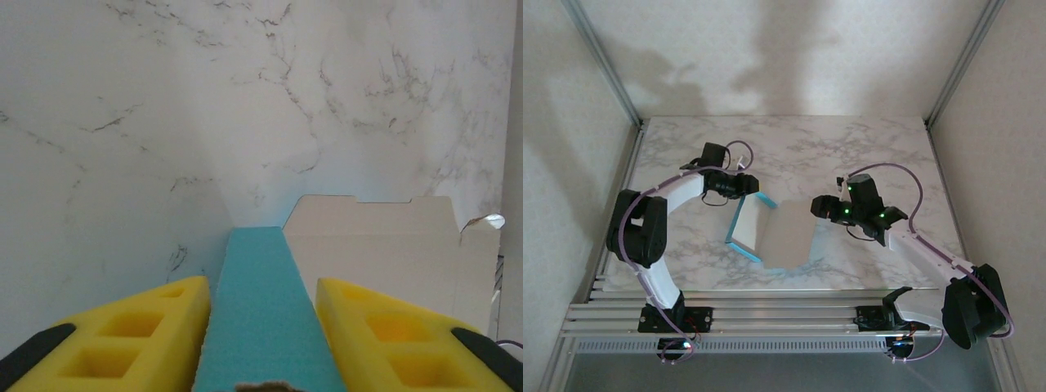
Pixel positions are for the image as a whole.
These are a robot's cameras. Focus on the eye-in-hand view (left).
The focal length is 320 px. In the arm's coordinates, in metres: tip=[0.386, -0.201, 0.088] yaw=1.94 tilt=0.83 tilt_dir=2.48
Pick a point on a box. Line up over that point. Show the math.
Box: at (372, 245)
Going straight down, the gripper lands at: (263, 294)
Offset right in the picture ≈ 0.120 m
Offset up in the picture ≈ -0.014 m (as if seen from straight overhead; perspective puts the point's pixel above the landing spot)
Picture right, in the arm's axes = (cos(yaw), sin(yaw)) = (cos(1.94), sin(1.94)) = (-0.361, 0.933)
Picture up, in the arm's axes = (-sin(yaw), cos(yaw)) = (-0.933, -0.361)
Move = offset right × picture right + offset up × picture up = 0.120 × (-0.361, 0.933) + (-0.014) × (-0.933, -0.361) = (-0.030, 0.117) m
New position = tip + move = (0.386, -0.201) + (-0.030, 0.117) = (0.356, -0.084) m
Distance to move = √((-0.030)² + 0.117²) = 0.121 m
Lined up already (within 0.02 m)? 0.121 ≥ 0.02, so no
